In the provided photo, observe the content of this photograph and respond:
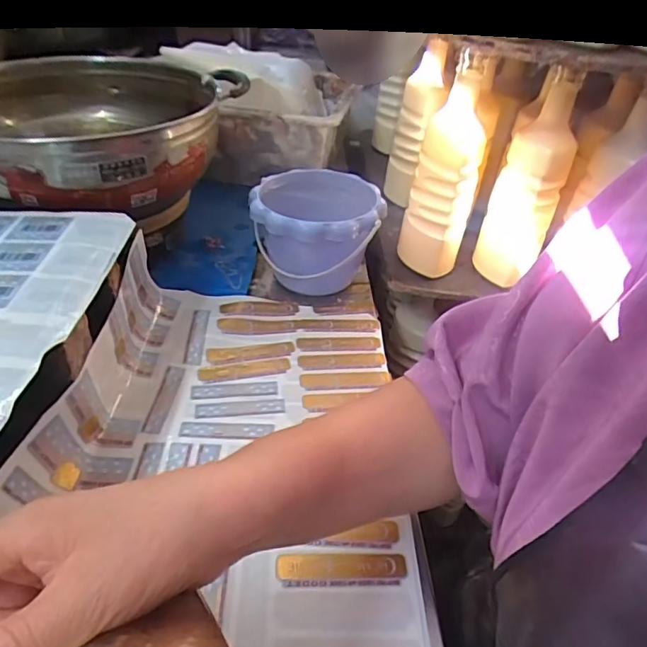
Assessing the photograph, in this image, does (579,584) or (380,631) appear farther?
(380,631)

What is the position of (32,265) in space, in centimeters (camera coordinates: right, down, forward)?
(-24.0, -4.8, 42.0)

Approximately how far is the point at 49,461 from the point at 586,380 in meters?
0.380

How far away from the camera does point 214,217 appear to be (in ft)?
2.440

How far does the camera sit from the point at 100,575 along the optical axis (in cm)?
19.3

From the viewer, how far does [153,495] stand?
220 mm

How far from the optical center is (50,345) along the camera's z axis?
34.7cm

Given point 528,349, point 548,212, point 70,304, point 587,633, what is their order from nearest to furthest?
point 587,633 < point 528,349 < point 70,304 < point 548,212

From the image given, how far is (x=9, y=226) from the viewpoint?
46.5cm

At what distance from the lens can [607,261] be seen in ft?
0.904

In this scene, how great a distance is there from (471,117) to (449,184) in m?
0.075

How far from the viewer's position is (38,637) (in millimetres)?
180

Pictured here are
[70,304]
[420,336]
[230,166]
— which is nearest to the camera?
[70,304]

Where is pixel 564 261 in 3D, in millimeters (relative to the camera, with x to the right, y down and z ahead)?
(134, -34, 283)

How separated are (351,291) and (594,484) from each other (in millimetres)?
456

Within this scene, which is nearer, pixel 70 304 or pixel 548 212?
pixel 70 304

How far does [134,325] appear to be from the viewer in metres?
0.533

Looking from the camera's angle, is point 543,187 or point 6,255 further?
point 543,187

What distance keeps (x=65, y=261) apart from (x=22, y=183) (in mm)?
122

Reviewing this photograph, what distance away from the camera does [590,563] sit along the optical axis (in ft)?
0.716

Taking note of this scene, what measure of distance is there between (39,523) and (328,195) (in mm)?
553

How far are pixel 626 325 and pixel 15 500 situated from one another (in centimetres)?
40.4

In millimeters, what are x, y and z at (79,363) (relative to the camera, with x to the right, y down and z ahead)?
(-195, 32, 407)
